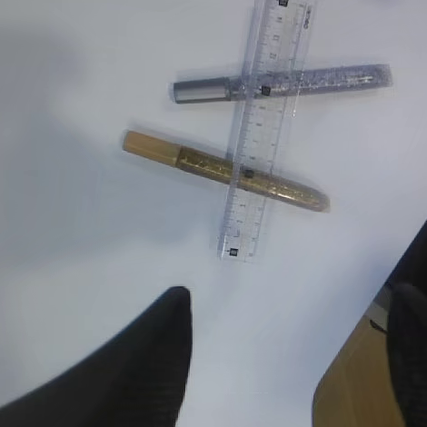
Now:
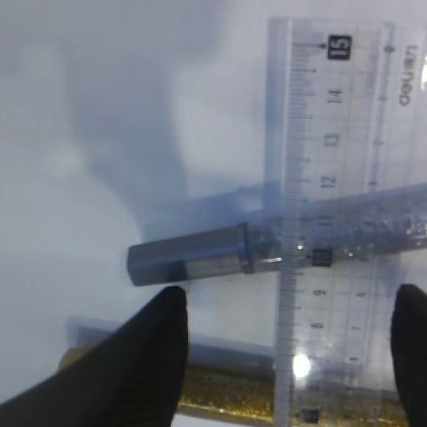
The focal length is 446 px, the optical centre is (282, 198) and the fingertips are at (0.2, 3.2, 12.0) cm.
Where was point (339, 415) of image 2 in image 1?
[262, 175]
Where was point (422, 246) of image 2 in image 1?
[304, 90]
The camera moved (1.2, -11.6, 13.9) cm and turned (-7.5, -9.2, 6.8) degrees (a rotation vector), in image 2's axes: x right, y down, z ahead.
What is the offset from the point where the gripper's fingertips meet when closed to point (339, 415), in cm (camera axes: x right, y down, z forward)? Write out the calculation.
Match in image 1: (262, 175)
Lens distortion: small
Corrected for the turn = (262, 175) rotated by (7.5, 9.2, -6.8) degrees = (328, 114)
Shift in y = 114 - 415 = -301 px
Pixels from centre = 114 - 198 = -84 px
Depth = (focal length * move down - pixels from centre * move ahead) / shift = (446 * (-11.6) - (-84) * 13.9) / (-301) = (-5173.6 - (-1167.6)) / (-301) = -4006 / (-301) = 13.3 cm
Right of the camera = (x - centre x) * depth / focal length = (339 - 282) * 13.3 / 446 = 1.7 cm
Down from the camera = (y - centre y) * depth / focal length = (415 - 198) * 13.3 / 446 = 6.5 cm
Offset = (right, down, depth) - fingertips = (1.7, 6.5, 13.3) - (0.2, 3.2, 12.0) = (1.5, 3.3, 1.3) cm
Would the fingertips close on that exact spot? no
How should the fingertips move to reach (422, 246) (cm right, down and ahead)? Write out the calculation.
Match in image 1: (304, 90)
Lens distortion: small
Corrected for the turn = (304, 90) rotated by (7.5, 9.2, -6.8) degrees = (362, 17)
Shift in y = 17 - 246 = -229 px
Pixels from centre = 17 - 198 = -181 px
Depth = (focal length * move down - pixels from centre * move ahead) / shift = (446 * (-11.6) - (-181) * 13.9) / (-229) = (-5173.6 - (-2515.9)) / (-229) = -2657.7 / (-229) = 11.6 cm
Right of the camera = (x - centre x) * depth / focal length = (422 - 282) * 11.6 / 446 = 3.6 cm
Down from the camera = (y - centre y) * depth / focal length = (246 - 198) * 11.6 / 446 = 1.2 cm
Offset = (right, down, depth) - fingertips = (3.6, 1.2, 11.6) - (0.2, 3.2, 12.0) = (3.4, -2.0, -0.4) cm
Would the fingertips close on that exact spot? no
